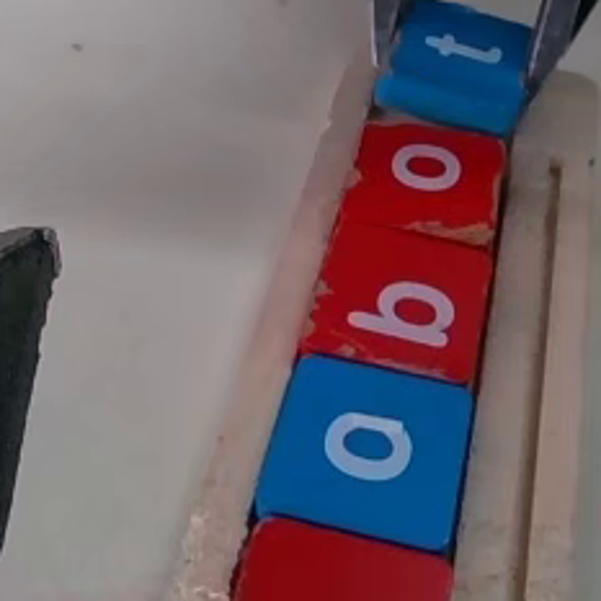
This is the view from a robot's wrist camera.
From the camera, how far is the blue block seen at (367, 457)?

Approx. 166 mm.

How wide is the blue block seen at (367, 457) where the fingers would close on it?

Approx. 31 mm.

